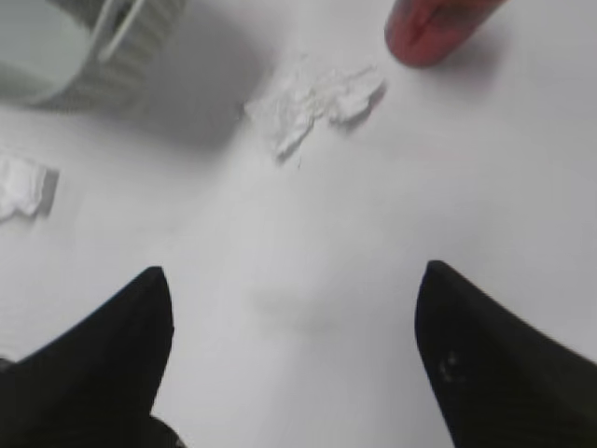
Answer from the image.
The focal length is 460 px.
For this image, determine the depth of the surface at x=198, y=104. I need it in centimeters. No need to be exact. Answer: 34cm from the camera.
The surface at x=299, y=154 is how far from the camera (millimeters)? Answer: It's roughly 344mm from the lens.
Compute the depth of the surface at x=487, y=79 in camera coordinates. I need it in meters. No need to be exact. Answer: Maybe 0.34m.
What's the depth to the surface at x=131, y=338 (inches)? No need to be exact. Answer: 4in or so.
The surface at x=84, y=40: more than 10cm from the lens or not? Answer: yes
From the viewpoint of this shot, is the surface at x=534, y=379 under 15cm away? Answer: yes
